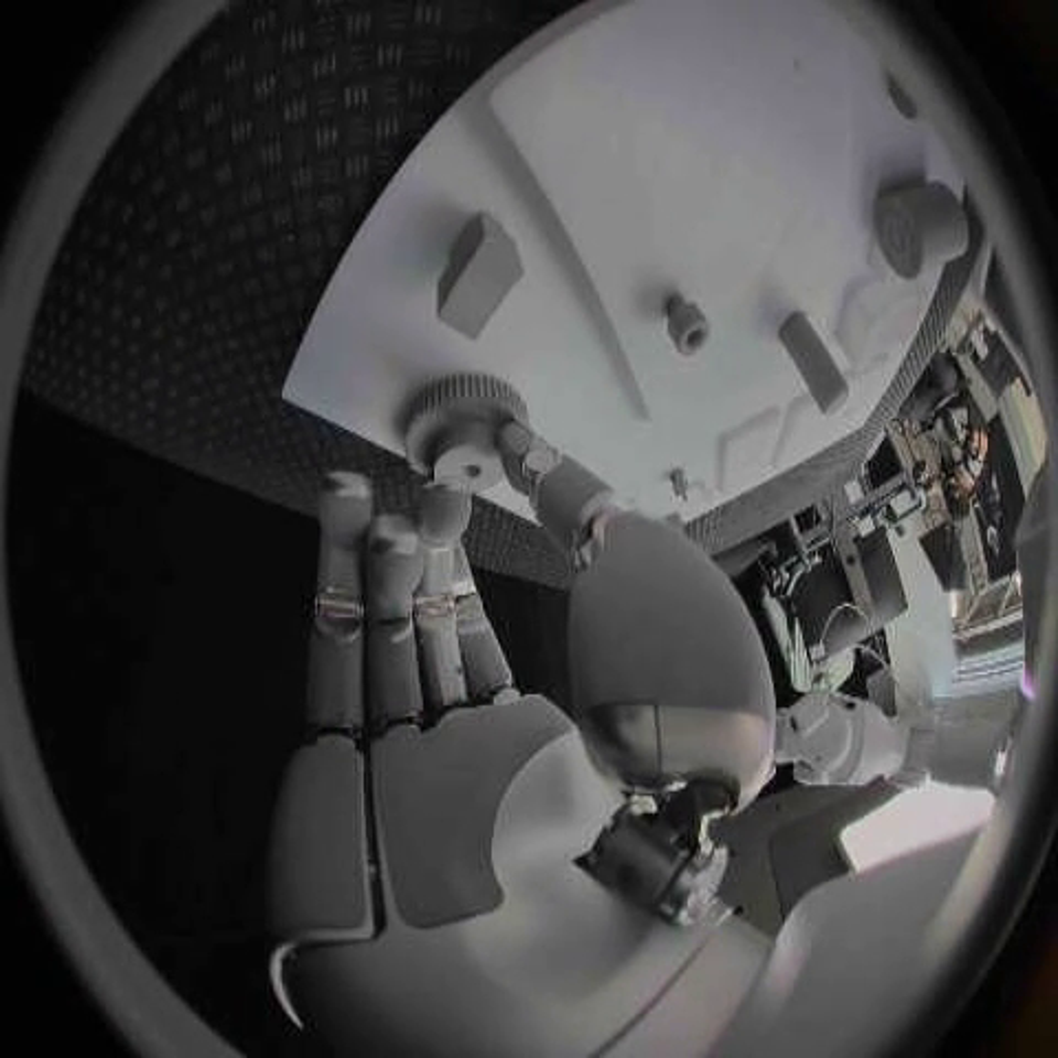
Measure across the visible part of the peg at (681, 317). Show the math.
True size ≈ 1.7 cm
Edge pixels: (670, 298), (700, 347)
Apparent size = √((700 − 670)² + (347 − 298)²) = 57 px
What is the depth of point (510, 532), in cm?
26.8
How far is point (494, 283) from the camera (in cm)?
6.2
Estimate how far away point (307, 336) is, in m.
0.08
